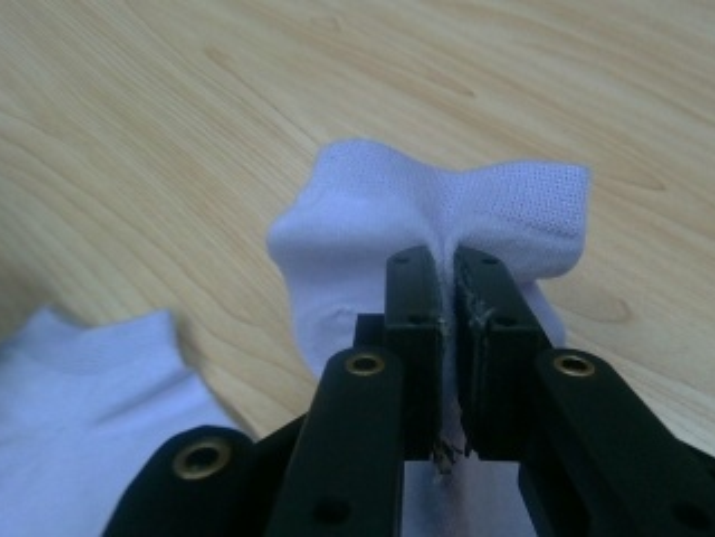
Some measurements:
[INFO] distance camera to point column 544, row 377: 66 millimetres.
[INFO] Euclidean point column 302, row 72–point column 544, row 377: 235 millimetres.
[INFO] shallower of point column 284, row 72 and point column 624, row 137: Point column 624, row 137.
